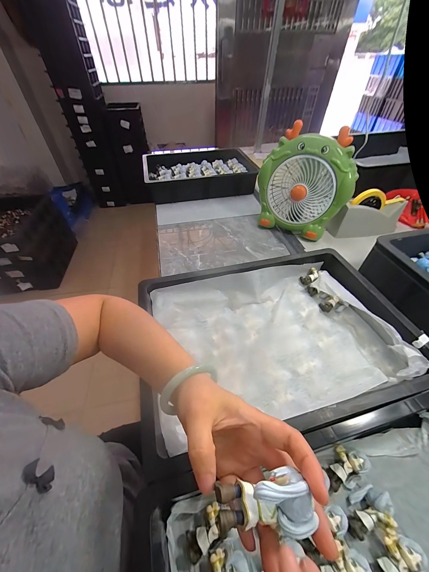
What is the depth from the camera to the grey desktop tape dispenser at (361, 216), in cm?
66.2
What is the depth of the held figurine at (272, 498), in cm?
13.2
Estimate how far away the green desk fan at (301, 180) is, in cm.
64.1
